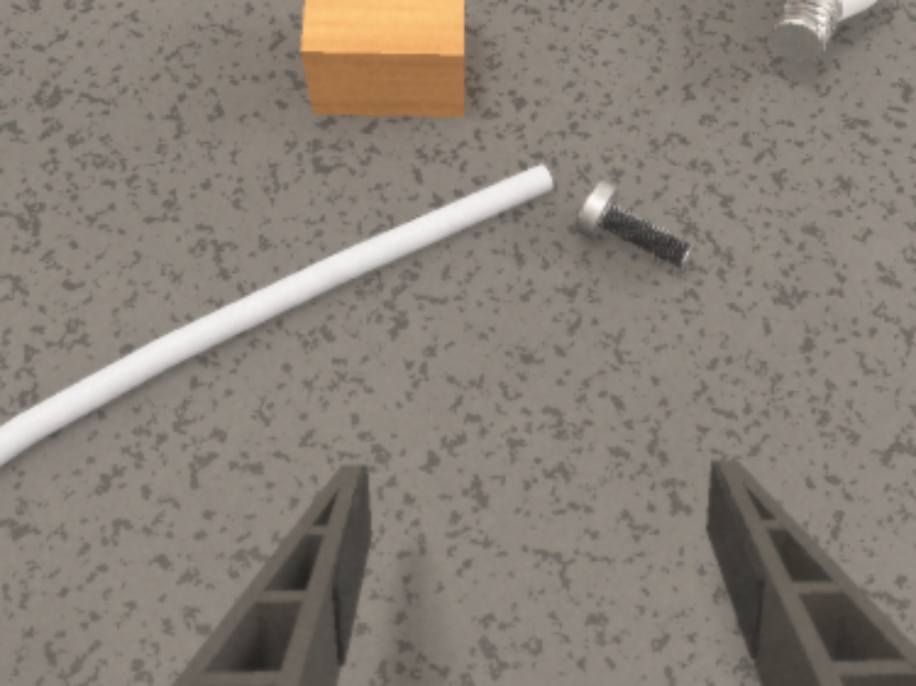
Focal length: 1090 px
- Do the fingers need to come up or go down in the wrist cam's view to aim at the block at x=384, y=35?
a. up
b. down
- a.
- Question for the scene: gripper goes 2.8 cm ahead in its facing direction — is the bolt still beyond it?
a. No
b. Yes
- b.
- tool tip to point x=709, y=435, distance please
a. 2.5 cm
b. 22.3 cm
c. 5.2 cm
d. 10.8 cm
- c.
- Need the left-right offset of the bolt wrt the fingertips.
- 2.0 cm to the right
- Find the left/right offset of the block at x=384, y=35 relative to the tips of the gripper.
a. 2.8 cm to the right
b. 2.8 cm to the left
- b.
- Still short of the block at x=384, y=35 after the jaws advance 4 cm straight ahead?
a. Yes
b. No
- a.
